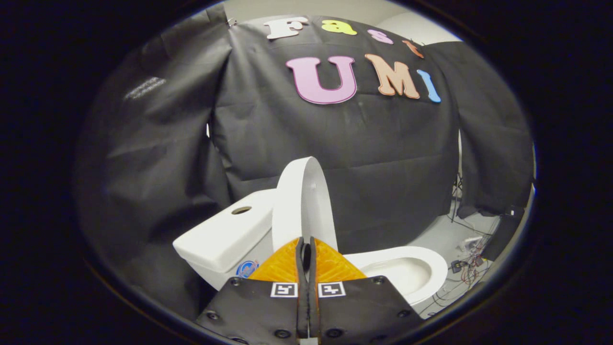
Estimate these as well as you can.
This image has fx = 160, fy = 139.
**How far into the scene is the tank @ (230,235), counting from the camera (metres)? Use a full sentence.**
Judging by eye, the tank @ (230,235) is 0.198 meters from the camera.

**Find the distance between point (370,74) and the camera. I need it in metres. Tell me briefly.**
Point (370,74) is at a depth of 0.545 meters.

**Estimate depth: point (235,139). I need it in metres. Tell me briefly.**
Measured from the camera, point (235,139) is 0.562 meters away.

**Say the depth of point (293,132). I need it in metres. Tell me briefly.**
The camera is separated from point (293,132) by 0.590 meters.

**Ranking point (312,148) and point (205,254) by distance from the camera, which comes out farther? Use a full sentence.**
Of point (312,148) and point (205,254), the more remote from the camera is point (312,148).

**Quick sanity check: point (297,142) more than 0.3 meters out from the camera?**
yep

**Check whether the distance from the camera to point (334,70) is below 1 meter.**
yep

